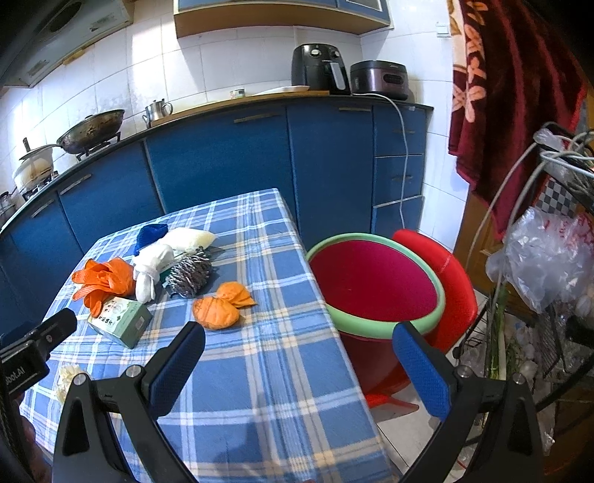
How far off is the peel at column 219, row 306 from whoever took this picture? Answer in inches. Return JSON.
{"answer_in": 9}
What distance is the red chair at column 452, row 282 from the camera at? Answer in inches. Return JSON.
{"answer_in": 14}
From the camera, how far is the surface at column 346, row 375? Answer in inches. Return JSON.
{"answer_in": 7}
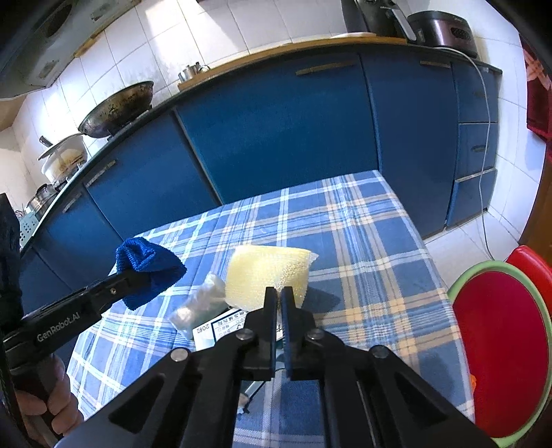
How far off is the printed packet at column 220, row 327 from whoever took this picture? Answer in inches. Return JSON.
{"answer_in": 7}
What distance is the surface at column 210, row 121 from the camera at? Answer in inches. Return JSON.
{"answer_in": 16}
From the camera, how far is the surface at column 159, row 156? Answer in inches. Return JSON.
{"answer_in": 18}
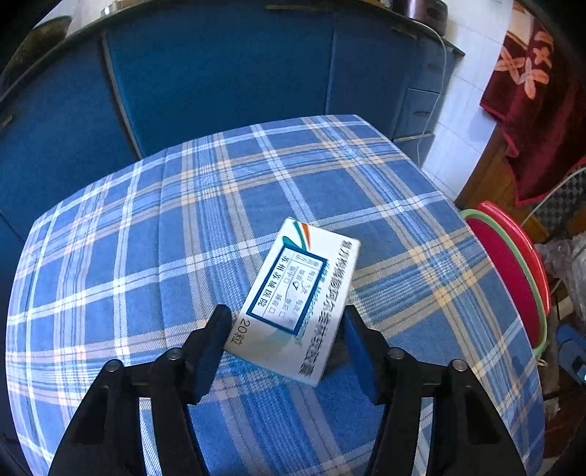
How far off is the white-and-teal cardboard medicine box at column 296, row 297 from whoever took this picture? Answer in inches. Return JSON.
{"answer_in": 5}
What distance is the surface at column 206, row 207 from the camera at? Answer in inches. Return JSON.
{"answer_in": 7}
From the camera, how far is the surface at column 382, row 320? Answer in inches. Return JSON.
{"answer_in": 5}
